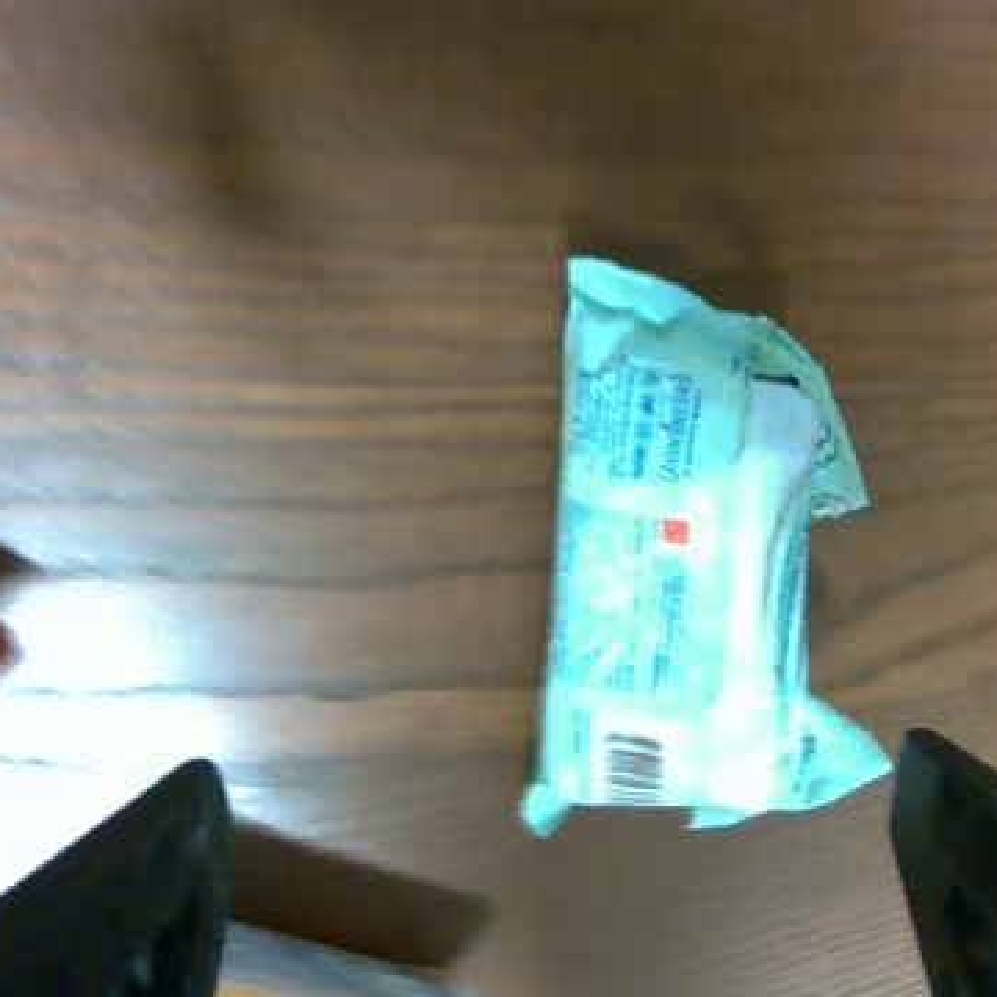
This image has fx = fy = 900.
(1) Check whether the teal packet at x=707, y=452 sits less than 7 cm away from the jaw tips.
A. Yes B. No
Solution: B.
